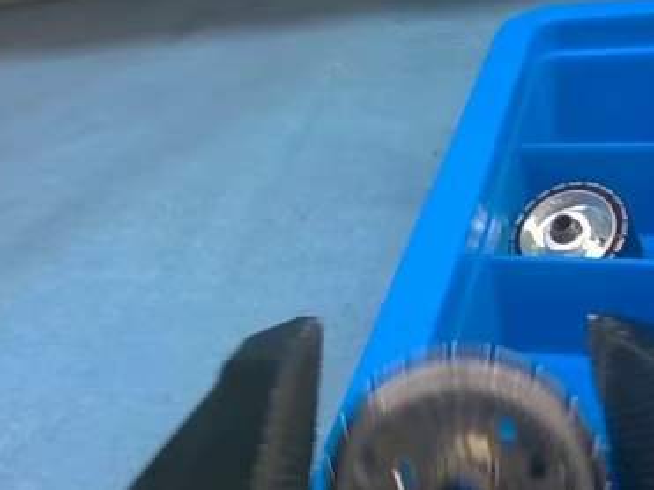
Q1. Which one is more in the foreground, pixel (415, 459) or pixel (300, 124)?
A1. pixel (415, 459)

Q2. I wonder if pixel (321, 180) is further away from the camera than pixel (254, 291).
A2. Yes.

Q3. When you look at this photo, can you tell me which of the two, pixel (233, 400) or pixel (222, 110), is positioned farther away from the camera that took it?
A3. pixel (222, 110)

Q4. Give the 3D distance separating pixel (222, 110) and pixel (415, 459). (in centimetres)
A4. 34.5

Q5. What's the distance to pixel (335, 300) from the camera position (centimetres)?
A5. 25.1

